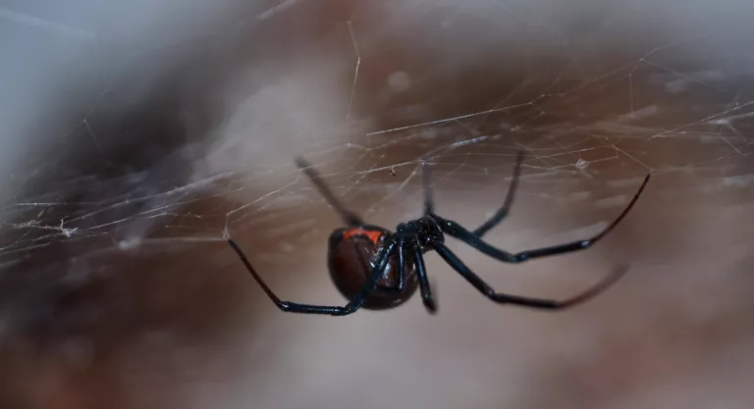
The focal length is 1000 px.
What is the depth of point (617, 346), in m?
0.112
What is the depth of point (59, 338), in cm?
10.8
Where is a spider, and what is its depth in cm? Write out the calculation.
Position in the image: (402, 255)
Opposite edges: (242, 261), (625, 267)
Size in pixels = sqrt((625 - 242)^2 + (267 - 261)^2) = 383 px
Actual size ≈ 3.3 cm
Distance from the camera = focal length * actual size / size in pixels = 1000 * 3.3 / 383 = 8.6 cm
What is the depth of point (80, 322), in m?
0.109
